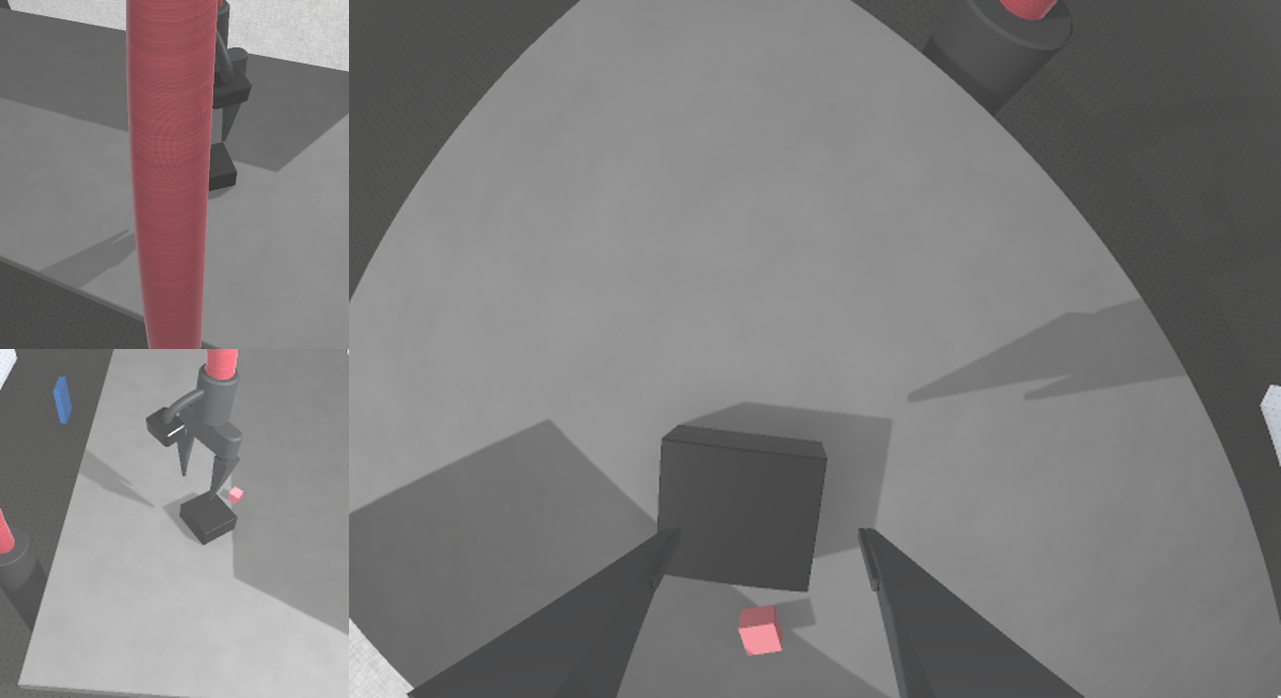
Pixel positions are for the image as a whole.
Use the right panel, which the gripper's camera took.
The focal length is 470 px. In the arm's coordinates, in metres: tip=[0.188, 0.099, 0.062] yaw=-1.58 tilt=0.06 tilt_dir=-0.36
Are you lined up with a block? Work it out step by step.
Block: pixel (761, 630)
Spot straight below the gripper: (773, 480)
Error right in the picture ≈ -0.011 m
Error up in the picture ≈ -0.105 m
Picture right, in the arm's axes = (cos(yaw), sin(yaw)) = (cos(-1.58), sin(-1.58)) = (-0.009, -1.000)
Picture up, in the arm's axes = (-sin(yaw), cos(yaw)) = (1.000, -0.009)
Move = error right × picture right + error up × picture up = -0.011 × (-0.009, -1.000) + (-0.105) × (1.000, -0.009) = (-0.105, 0.012) m
New position = tip + move = (0.188, 0.099) + (-0.105, 0.012) = (0.083, 0.111) m
Distance to move = √((-0.105)² + 0.012²) = 0.106 m
Lined up (within 0.02 m)? 0.106 ≥ 0.02, so no
